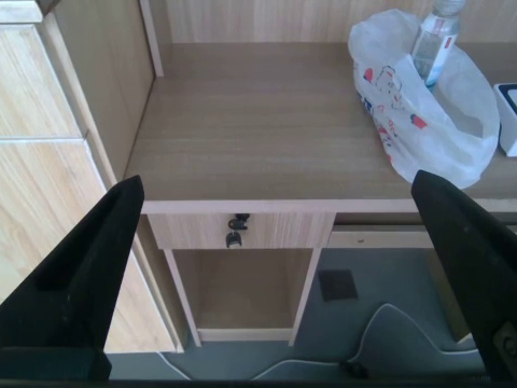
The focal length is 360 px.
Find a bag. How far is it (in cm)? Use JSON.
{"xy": [428, 104], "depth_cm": 44.9}
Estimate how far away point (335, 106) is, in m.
0.62
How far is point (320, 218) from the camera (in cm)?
53.2
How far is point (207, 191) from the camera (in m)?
0.50
